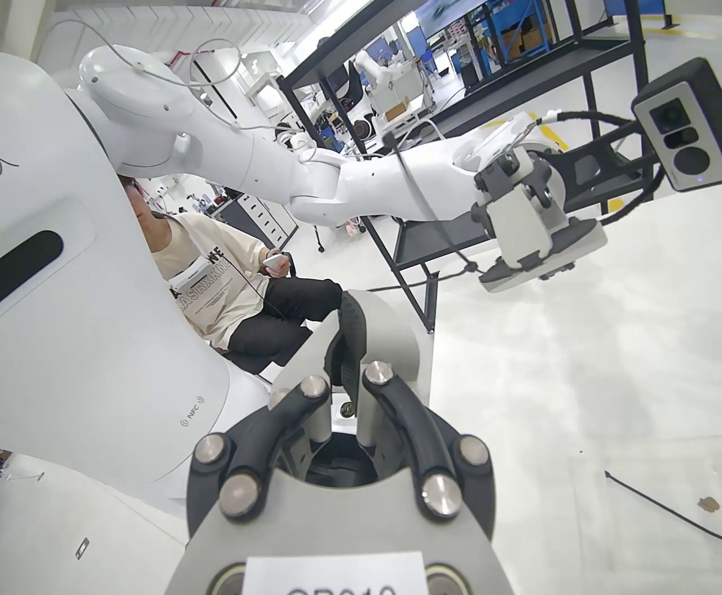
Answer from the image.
For this image, is the camera closer to pixel 167,138 or not, when compared with pixel 397,377?
[A] No
[B] Yes
A
For this image, is the camera closer to pixel 454,443 or not, when compared with pixel 412,388?
[A] Yes
[B] No
A
For this image, is the camera closer to pixel 306,247 or not, when compared with pixel 378,203?
[A] Yes
[B] No
B
Let me know the depth of pixel 135,159.
[A] 324 millimetres
[B] 222 millimetres
[C] 691 millimetres
[D] 473 millimetres
A
